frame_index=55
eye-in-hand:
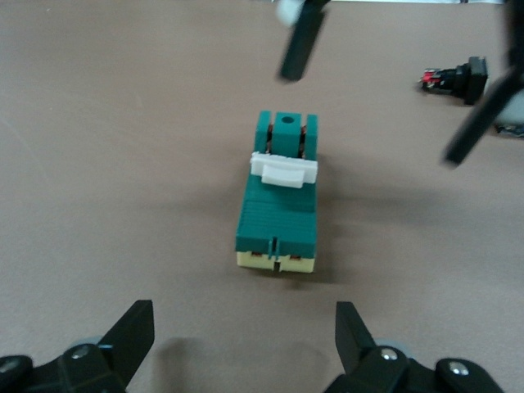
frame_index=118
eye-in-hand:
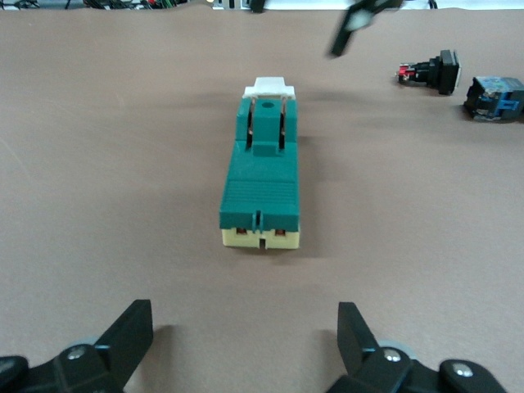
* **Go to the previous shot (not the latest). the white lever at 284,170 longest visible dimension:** 3.7 centimeters
